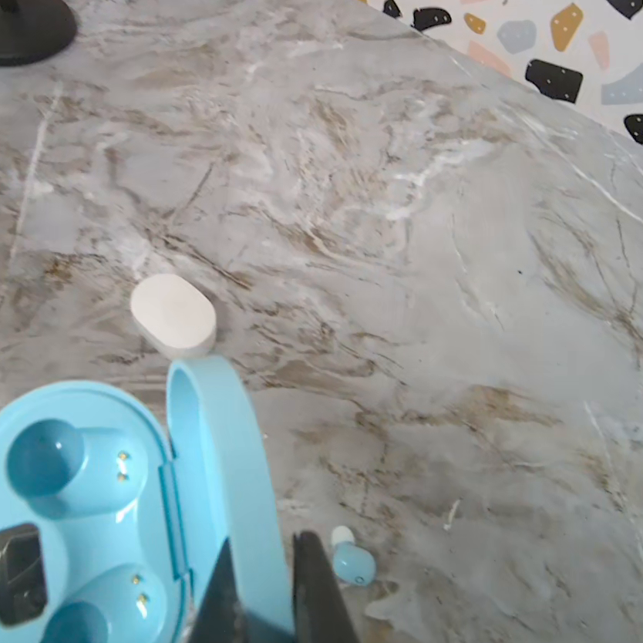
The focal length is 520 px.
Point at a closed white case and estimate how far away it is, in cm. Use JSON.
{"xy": [173, 314], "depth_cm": 32.0}
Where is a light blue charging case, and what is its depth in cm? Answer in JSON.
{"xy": [72, 530], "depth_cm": 9.7}
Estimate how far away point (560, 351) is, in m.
0.350
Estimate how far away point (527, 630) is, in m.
0.256
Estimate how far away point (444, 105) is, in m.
0.504
